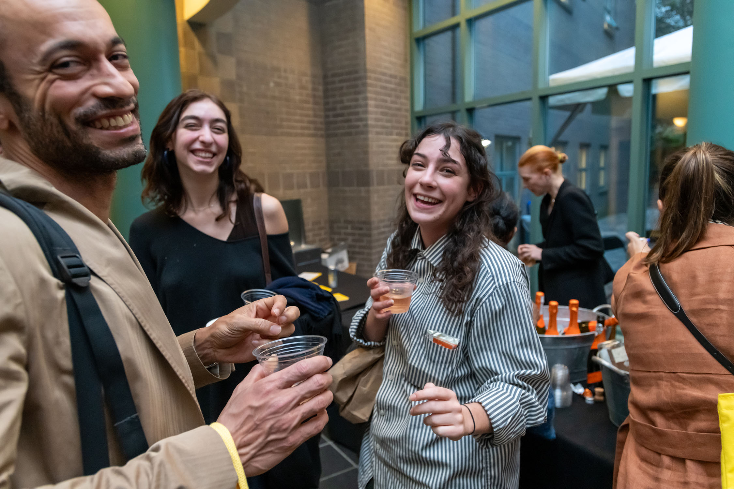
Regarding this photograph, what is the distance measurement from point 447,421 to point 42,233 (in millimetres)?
1044

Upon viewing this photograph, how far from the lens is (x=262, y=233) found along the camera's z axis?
227 cm

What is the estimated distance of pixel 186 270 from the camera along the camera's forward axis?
2102 mm

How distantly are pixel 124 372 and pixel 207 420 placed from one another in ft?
4.63

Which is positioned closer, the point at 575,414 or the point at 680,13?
the point at 575,414

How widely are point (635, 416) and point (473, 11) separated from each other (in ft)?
22.3

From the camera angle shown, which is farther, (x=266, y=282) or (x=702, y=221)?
(x=266, y=282)

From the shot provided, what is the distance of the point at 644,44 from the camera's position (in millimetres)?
5016

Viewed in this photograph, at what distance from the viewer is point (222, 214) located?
226 cm

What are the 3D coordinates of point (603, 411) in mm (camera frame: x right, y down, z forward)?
(1012, 718, 1960)

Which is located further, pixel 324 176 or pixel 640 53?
pixel 324 176

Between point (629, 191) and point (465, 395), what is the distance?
15.6 feet

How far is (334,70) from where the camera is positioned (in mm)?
7840

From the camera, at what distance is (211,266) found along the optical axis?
2.13 meters

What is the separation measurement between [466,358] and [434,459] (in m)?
0.34

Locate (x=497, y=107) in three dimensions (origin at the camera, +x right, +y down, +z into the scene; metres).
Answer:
(1.99, -2.10, 6.97)

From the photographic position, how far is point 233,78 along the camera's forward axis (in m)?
6.76

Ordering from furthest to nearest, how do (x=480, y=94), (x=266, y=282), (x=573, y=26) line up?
(x=480, y=94), (x=573, y=26), (x=266, y=282)

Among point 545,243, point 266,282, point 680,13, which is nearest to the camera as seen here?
point 266,282

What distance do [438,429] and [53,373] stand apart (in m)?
0.93

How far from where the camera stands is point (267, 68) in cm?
719

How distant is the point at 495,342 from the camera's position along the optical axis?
4.72 ft

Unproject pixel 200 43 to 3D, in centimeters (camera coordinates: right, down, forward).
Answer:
(-231, -279, 635)
